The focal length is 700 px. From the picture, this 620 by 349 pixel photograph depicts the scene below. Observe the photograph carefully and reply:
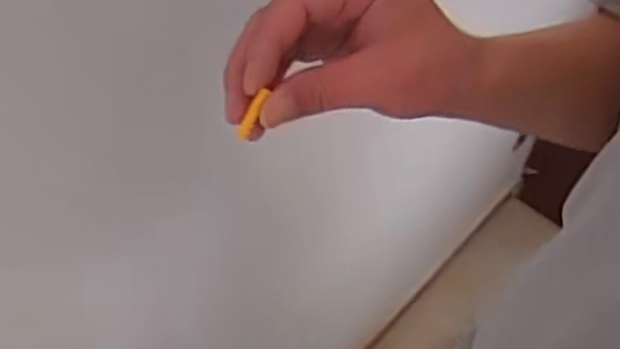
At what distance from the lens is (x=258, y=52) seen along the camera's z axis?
12.94 inches

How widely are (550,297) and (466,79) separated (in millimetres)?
136

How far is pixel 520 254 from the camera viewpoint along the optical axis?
1.677 metres

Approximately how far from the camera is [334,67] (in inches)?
13.51

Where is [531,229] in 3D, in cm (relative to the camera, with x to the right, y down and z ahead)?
(52.7, 12.8, 174.8)

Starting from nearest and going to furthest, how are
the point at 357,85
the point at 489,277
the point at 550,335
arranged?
the point at 357,85
the point at 550,335
the point at 489,277

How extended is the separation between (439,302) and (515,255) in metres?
0.223

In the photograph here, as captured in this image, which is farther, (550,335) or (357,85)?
(550,335)

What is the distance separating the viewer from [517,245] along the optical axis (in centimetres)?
172.1

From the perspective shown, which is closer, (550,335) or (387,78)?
(387,78)

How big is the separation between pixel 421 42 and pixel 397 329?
4.310ft

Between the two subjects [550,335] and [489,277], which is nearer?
[550,335]

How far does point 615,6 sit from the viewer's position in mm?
463

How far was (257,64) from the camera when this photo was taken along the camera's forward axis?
33.1cm

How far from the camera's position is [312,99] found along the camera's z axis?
1.119 feet

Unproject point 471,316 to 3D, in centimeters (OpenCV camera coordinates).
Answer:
(34.8, 30.4, 159.6)

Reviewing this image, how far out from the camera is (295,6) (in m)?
0.326

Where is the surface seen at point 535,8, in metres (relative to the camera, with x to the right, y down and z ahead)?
(0.385, -0.287, 1.219)

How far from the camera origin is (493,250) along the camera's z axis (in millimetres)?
1635

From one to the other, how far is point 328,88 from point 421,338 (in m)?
1.338

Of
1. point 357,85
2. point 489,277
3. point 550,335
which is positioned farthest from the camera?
point 489,277

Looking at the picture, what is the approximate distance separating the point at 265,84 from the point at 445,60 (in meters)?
0.097

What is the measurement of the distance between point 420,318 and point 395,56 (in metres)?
1.321
